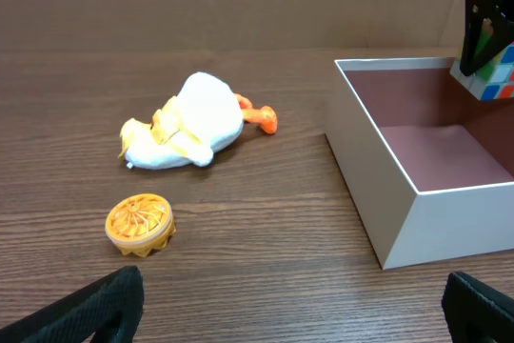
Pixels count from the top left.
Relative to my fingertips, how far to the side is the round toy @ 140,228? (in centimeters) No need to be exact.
left by 12
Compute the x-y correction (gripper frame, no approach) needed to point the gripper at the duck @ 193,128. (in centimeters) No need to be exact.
left by 10; down by 2
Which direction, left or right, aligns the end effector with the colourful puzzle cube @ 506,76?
right
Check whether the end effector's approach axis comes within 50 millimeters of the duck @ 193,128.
nope
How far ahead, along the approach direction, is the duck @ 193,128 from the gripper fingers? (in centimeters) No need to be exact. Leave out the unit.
22
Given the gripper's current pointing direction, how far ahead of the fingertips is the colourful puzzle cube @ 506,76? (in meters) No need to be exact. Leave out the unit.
0.23
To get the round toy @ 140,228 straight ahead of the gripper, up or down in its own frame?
down
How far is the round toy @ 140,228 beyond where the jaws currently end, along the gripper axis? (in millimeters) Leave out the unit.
129
